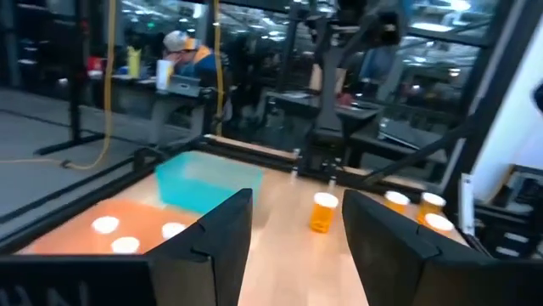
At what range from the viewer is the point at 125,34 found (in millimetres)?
3128

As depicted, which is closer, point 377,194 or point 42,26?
point 377,194

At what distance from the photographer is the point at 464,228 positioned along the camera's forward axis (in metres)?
0.636

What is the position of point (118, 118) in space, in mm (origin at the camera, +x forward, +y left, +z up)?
(3691, 2105, 505)

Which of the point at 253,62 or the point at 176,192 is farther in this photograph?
the point at 253,62

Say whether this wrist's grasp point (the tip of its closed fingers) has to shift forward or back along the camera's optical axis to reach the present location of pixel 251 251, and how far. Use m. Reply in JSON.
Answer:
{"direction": "forward", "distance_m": 0.330}

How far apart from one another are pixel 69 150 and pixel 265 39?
2426mm

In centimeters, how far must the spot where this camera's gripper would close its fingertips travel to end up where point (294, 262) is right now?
35.7

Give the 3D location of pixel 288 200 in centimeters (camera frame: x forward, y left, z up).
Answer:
(62.8, -3.2, -10.1)

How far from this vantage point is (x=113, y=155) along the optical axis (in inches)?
110.29

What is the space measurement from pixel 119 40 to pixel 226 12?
1255 mm

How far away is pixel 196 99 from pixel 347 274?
1988 millimetres

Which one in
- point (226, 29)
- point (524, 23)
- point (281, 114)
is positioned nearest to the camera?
point (524, 23)

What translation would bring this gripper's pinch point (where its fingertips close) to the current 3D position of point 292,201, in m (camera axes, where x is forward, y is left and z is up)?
(0.513, -0.031, -0.085)

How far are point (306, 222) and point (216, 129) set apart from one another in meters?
2.125

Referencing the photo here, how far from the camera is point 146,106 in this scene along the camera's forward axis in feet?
11.878

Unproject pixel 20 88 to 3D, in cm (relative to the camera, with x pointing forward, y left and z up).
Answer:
(371.8, 346.2, 91.6)

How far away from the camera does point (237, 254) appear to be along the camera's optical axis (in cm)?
8.3

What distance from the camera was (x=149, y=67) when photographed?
260.0 cm

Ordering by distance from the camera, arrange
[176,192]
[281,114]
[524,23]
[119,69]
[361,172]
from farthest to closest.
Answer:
[119,69]
[281,114]
[361,172]
[524,23]
[176,192]

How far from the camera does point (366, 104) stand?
1.516 m

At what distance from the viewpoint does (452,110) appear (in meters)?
3.417

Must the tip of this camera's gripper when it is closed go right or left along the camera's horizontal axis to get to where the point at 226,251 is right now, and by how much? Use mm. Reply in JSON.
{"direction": "left", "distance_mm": 23}

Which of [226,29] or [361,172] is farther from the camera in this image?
[226,29]

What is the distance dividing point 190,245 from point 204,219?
0.015 metres

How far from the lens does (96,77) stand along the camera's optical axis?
224.9cm

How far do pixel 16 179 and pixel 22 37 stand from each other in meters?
1.107
